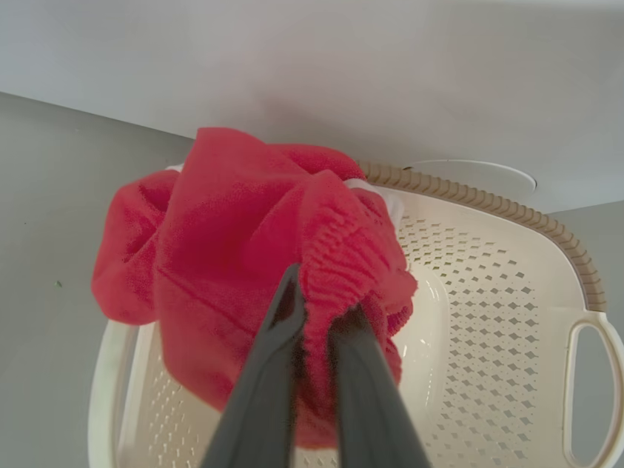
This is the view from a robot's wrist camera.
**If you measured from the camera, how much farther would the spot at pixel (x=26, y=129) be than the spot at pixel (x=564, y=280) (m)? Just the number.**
0.048

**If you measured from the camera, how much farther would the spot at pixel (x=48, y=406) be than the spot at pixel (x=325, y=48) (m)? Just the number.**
0.121

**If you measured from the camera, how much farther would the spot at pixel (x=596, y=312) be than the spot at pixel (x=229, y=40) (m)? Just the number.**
0.058

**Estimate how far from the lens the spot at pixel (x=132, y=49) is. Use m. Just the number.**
0.163

